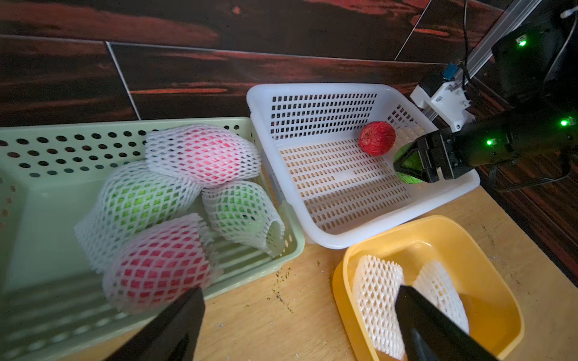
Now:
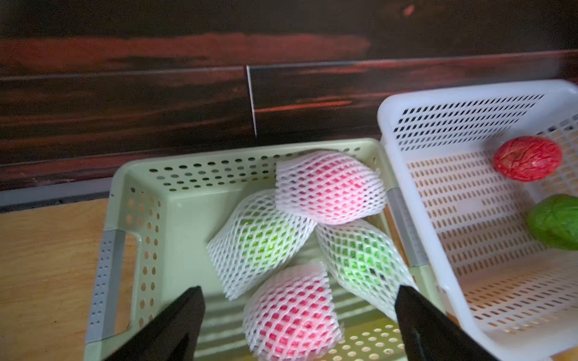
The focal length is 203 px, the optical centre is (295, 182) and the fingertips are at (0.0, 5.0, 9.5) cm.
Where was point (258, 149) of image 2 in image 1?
[133, 122]
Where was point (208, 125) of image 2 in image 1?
[79, 106]
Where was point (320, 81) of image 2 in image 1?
[187, 65]
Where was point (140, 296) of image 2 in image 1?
out of view
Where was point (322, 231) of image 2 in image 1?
[205, 195]
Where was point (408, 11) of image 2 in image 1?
[236, 11]
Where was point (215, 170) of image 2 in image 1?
[86, 147]
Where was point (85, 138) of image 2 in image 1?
out of view
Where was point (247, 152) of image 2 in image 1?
[120, 125]
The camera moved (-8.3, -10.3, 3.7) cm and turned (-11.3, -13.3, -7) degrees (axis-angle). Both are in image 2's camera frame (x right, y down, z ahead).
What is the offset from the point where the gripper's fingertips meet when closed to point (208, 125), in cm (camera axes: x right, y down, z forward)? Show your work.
Same point in image 1: (79, 106)
Lens distortion: small
Without the rotation = (79, 106) rotated by (11.3, 13.3, 7) degrees = (157, 54)
Parallax in y = 54 - 125 = -71 px
Pixels from centre = 54 - 182 = -128 px
Depth = (focal length * move down - pixels from centre * move ahead) / parallax = (203 * (-10.3) - (-128) * 3.7) / (-71) = (-2090.9 - (-473.6)) / (-71) = -1617.3 / (-71) = 22.8 cm
Right of the camera: about -9.9 cm
Down from the camera: about -6.0 cm
Offset = (right, down, depth) - fingertips = (-9.9, -6.0, 22.8) - (0.0, 5.0, 9.5) = (-9.9, -11.0, 13.3) cm
Between the fingers? no
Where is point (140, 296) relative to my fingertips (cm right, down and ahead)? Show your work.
Same point in image 1: out of view, so can't triangulate
Depth by eye: about 19.2 cm
Right of the camera: about -14.8 cm
Down from the camera: about 10.1 cm
Offset = (right, down, depth) - fingertips = (-14.8, 10.1, 19.2) - (0.0, 5.0, 9.5) = (-14.8, 5.1, 9.7) cm
Between the fingers? no
